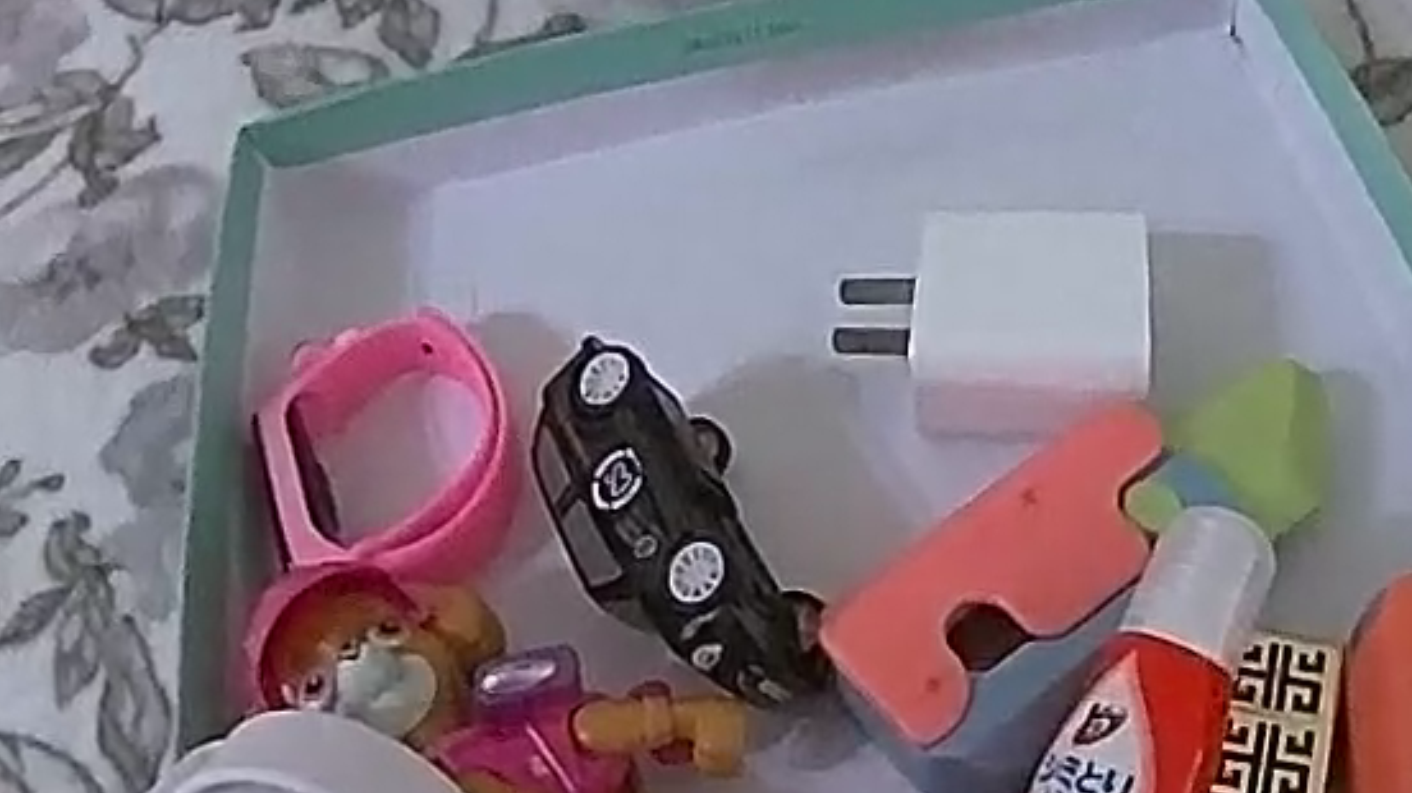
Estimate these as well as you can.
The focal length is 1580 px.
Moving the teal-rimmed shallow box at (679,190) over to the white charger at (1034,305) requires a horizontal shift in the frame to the right.
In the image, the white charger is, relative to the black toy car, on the right.
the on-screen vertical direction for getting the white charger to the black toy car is down
